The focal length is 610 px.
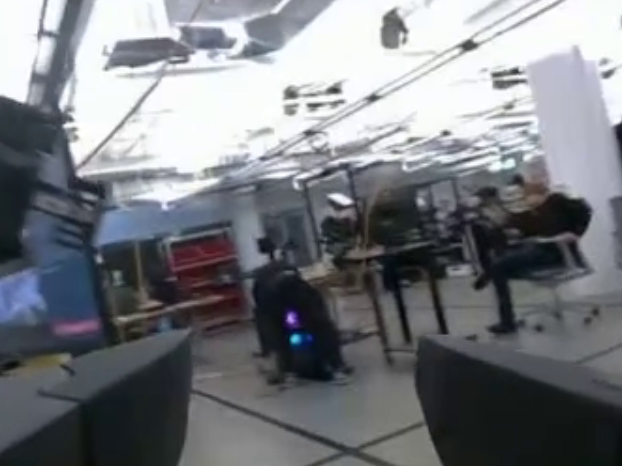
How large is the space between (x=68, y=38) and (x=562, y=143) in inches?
154.46

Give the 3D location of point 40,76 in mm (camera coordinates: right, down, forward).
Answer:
(-1622, -941, 3569)

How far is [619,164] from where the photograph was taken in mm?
5372

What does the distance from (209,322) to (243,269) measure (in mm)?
528

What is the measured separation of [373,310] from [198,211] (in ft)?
5.575

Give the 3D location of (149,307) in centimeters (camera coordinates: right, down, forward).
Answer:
(-134.6, 61.7, 499.2)

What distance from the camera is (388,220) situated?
496.2 cm

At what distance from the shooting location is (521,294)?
5.699m

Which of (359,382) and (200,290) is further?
(200,290)

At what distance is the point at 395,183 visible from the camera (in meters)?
5.415

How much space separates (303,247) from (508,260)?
1641 millimetres

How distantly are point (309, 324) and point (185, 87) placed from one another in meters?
2.213

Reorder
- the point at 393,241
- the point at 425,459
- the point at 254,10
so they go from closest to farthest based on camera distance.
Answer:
the point at 425,459 → the point at 254,10 → the point at 393,241

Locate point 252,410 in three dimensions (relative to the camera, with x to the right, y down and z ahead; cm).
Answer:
(-42.5, 128.1, 437.6)

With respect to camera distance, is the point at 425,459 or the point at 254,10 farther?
the point at 254,10

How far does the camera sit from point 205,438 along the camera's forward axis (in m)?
3.930

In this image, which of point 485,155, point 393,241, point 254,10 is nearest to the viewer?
point 254,10

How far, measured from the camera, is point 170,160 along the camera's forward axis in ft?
16.625

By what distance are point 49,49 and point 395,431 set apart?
2926mm

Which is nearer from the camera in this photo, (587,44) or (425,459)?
(425,459)

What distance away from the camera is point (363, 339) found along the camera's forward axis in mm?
5432

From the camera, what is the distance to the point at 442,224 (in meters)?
5.135

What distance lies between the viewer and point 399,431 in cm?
345.5
